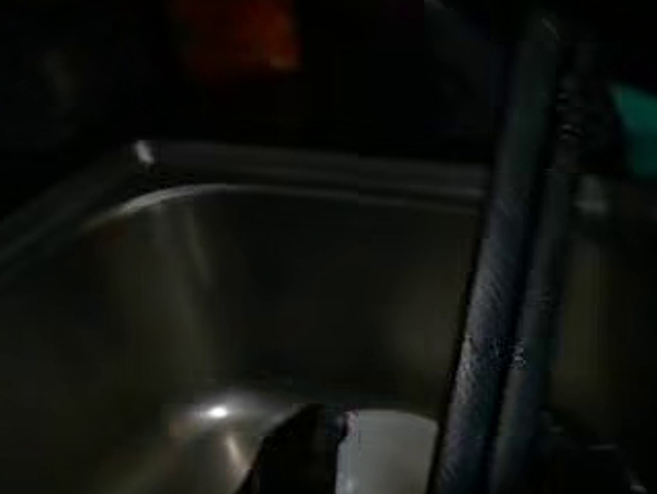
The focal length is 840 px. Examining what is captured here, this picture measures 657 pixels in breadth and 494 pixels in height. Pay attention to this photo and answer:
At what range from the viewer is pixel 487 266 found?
0.297ft

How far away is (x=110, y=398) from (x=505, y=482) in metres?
0.47

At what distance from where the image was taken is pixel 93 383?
0.51 meters

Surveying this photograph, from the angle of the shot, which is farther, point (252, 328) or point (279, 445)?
point (252, 328)

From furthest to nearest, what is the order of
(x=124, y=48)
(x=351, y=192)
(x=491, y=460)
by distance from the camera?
(x=124, y=48) > (x=351, y=192) > (x=491, y=460)

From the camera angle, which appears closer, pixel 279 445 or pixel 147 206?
pixel 279 445

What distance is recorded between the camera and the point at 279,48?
0.59 m

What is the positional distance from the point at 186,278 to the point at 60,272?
0.08m

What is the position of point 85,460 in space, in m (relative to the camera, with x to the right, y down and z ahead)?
(-0.148, 0.130, 0.509)

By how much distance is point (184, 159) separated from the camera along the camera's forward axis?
1.816 ft

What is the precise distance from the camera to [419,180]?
0.48 metres

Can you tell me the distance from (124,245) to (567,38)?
0.45 metres

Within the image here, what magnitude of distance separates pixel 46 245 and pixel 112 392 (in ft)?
0.33

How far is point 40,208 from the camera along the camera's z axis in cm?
50.8

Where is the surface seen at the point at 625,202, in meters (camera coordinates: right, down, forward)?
(0.147, -0.022, 0.415)

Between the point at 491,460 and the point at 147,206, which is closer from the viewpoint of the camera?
the point at 491,460

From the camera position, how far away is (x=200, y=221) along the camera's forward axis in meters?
0.53

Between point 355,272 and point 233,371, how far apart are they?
0.395ft

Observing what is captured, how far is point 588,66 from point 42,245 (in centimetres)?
43.6

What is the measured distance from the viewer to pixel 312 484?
0.09 meters

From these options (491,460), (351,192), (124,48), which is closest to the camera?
(491,460)

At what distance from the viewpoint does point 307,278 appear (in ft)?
1.72

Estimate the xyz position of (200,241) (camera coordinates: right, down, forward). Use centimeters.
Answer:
(-7.9, -0.3, 53.3)
